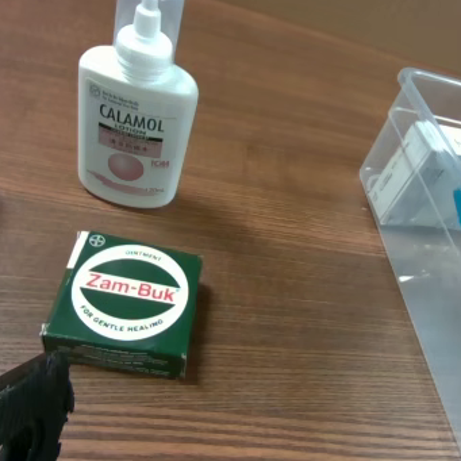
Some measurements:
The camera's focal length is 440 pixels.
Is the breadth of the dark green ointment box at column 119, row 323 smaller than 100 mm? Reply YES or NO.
YES
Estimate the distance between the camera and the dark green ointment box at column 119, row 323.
roughly 205 mm
